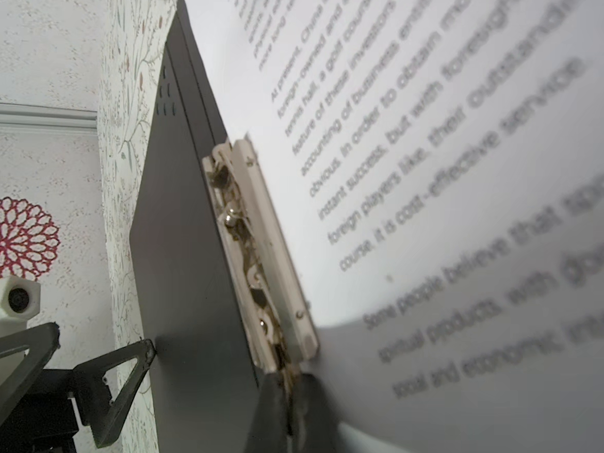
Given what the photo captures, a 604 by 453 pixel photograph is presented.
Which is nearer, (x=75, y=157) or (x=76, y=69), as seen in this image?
(x=76, y=69)

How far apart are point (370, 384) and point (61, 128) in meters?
0.869

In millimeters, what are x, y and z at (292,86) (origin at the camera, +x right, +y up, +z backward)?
(-3, 36, -93)

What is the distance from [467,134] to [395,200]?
18mm

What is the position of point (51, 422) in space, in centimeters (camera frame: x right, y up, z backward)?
(-18.7, -13.6, -26.6)

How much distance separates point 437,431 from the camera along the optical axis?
0.217 ft

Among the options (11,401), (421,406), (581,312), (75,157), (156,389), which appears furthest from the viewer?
(75,157)

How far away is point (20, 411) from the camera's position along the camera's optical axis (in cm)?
24.8

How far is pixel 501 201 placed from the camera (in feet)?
0.172

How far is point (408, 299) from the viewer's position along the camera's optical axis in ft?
0.224

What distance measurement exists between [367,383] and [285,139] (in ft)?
0.203

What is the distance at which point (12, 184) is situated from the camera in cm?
65.2

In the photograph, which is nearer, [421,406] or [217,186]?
[421,406]

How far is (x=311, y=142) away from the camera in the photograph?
88 millimetres

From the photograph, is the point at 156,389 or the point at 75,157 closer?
the point at 156,389

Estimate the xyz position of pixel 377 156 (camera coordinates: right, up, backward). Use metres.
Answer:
(0.015, 0.014, -0.071)

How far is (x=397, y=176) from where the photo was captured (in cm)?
6.7

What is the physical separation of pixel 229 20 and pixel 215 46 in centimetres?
1.6

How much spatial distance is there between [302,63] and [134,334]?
41.1 cm

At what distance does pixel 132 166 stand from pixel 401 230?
35.4 centimetres

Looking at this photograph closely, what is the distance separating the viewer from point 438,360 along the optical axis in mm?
64

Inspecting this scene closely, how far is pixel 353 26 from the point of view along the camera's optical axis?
7.2 centimetres

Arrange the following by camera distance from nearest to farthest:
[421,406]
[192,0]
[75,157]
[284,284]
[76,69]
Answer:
[421,406] → [284,284] → [192,0] → [76,69] → [75,157]
